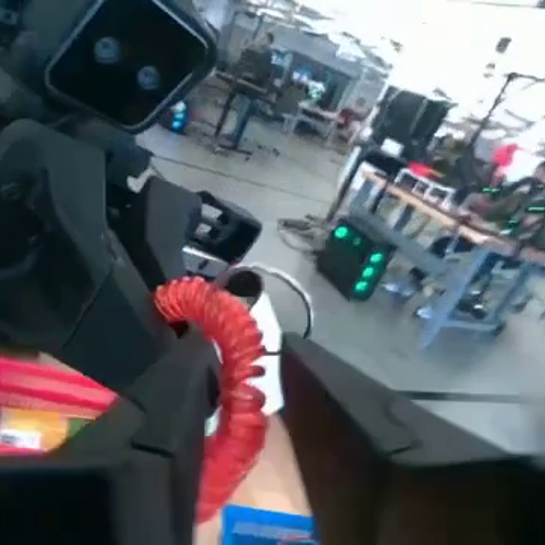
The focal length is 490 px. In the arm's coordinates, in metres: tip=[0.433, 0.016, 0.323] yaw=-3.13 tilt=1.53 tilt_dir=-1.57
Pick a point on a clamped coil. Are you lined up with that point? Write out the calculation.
Clamped coil: pixel (227, 377)
Spot straight below the gripper: (250, 352)
Offset right in the picture ≈ -0.003 m
Offset up in the picture ≈ -0.004 m
Picture right, in the arm's axes = (cos(yaw), sin(yaw)) = (cos(-3.13), sin(-3.13)) = (-1.000, -0.012)
Picture up, in the arm's axes = (-sin(yaw), cos(yaw)) = (0.012, -1.000)
Move = offset right · picture right + offset up · picture up = -0.003 · (-1.000, -0.012) + (-0.004) · (0.012, -1.000) = (0.003, 0.004) m
New position = tip + move = (0.433, 0.016) + (0.003, 0.004) = (0.436, 0.020) m
Distance to move = √(0.003² + 0.004²) = 0.005 m
Lined up (within 0.02 m)? 0.005 < 0.02, so yes
